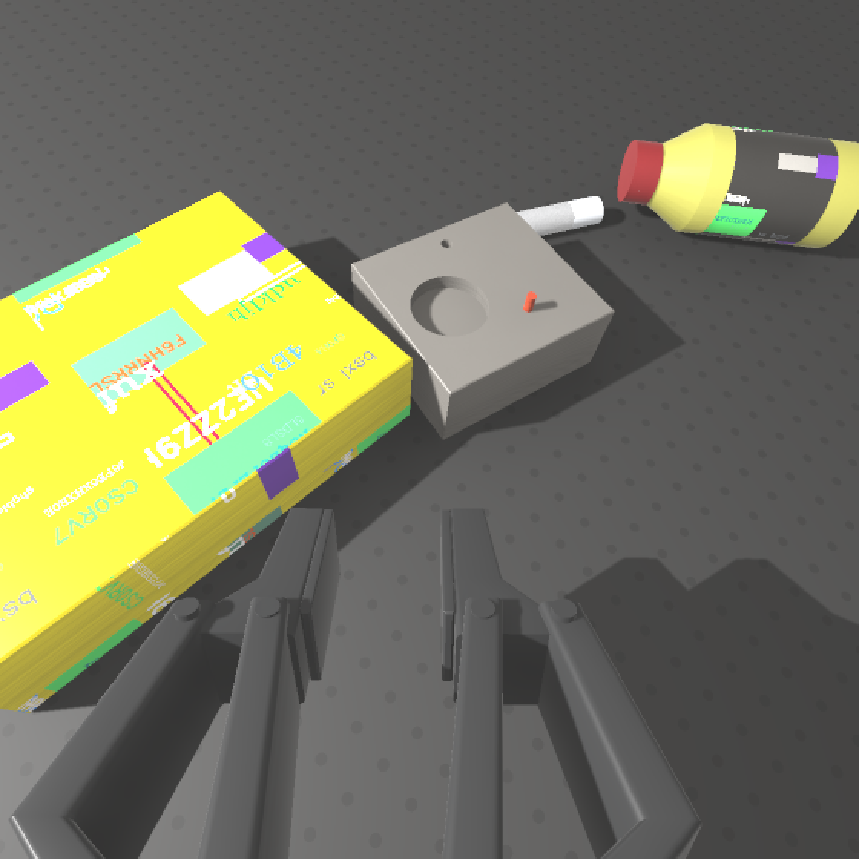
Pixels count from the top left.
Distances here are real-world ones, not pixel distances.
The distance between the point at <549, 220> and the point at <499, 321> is 4 inches.
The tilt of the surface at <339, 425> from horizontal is 90°.
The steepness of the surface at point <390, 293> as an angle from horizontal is 0°.
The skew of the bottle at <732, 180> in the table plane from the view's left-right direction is 7°.
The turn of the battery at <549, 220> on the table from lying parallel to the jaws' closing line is 20°.
